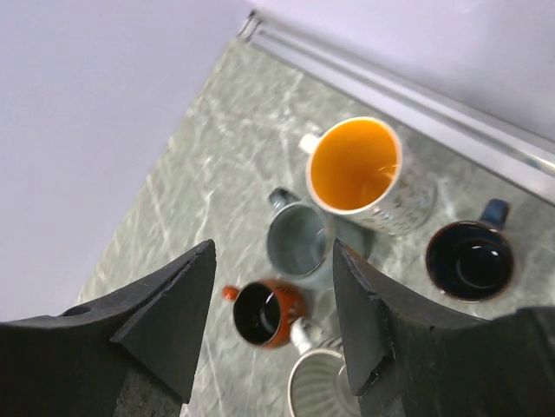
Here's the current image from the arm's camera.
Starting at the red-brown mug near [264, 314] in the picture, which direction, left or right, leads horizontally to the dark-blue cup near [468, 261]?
right
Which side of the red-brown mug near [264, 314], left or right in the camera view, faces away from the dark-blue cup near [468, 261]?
left
